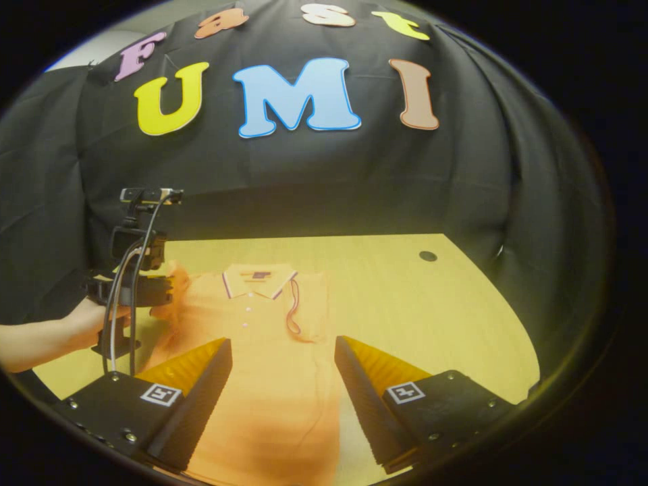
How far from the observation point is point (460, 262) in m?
0.52

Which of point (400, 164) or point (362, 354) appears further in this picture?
point (400, 164)

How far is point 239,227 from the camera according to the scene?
65.2 cm

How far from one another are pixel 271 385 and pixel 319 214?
0.54 metres

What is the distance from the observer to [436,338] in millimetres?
310

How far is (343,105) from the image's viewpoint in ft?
1.67

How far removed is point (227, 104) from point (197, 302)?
24.79 inches

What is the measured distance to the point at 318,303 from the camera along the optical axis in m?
0.40

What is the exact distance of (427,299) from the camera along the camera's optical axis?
0.41 m

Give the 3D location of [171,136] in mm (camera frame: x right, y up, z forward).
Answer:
(-469, 408, 486)

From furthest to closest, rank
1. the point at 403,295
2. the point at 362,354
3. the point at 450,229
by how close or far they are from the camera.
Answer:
the point at 450,229 → the point at 403,295 → the point at 362,354

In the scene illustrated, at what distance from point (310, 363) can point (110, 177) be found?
0.98 meters

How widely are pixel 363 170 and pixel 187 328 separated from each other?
0.63 meters

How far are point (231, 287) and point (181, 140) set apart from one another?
552mm

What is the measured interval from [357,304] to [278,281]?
0.18 metres

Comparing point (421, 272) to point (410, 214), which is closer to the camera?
point (421, 272)

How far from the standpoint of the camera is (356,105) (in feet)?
1.67

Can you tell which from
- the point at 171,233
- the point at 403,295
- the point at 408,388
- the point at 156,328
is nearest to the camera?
the point at 408,388

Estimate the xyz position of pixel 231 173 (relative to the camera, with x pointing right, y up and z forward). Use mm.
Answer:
(-267, 242, 575)

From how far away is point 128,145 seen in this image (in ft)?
1.50

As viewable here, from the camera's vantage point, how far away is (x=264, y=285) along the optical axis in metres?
0.44

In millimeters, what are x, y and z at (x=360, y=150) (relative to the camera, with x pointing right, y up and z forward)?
(118, 304, 575)
